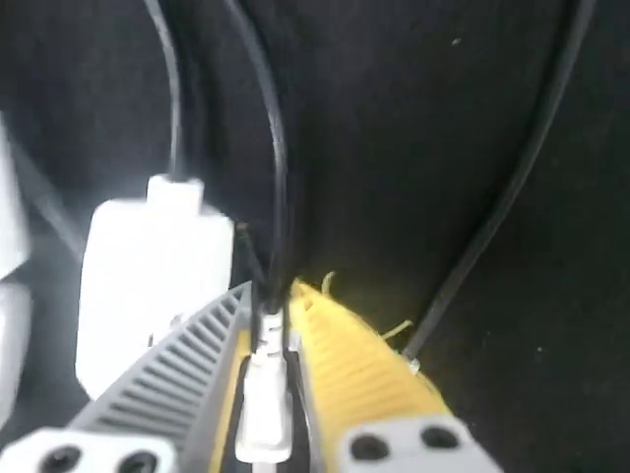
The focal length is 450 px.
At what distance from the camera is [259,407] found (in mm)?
128

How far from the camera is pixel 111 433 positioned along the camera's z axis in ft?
0.247

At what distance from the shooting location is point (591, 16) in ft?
0.318

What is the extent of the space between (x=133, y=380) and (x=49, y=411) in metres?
0.071

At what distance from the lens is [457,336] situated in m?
0.132

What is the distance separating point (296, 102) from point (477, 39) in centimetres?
4.2

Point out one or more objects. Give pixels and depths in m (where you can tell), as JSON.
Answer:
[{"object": "white plug", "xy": [264, 408]}, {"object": "white block", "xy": [149, 286], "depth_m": 0.107}]

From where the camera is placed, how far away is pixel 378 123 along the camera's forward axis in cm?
10.8

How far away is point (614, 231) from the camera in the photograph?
0.391 ft

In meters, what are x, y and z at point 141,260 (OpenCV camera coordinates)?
(-0.038, 0.007, 0.105)

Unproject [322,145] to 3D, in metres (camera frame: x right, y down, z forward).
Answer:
(0.005, -0.021, 0.110)

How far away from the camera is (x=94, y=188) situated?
0.376 ft

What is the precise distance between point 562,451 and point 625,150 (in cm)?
10.6

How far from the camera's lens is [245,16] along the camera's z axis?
3.80 inches

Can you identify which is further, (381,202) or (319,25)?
(381,202)

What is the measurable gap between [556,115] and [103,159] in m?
0.111

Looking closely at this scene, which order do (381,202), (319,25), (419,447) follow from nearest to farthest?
(419,447) < (319,25) < (381,202)

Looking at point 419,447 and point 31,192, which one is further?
point 31,192
